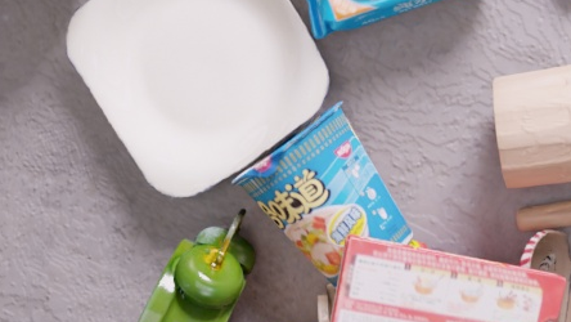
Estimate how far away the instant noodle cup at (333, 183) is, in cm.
85.2
